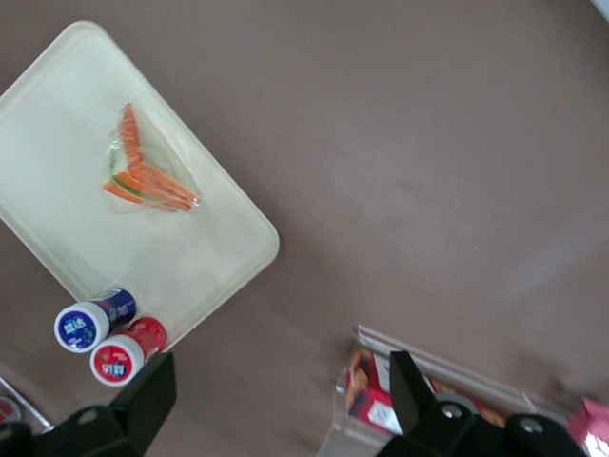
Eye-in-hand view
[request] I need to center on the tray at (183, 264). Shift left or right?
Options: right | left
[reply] left
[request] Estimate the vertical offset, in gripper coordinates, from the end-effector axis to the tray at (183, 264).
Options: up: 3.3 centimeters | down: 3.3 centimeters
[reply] down: 3.3 centimeters
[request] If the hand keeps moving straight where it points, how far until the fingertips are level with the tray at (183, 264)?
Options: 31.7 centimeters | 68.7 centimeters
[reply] 31.7 centimeters
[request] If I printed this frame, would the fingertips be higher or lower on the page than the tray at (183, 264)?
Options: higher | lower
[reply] lower
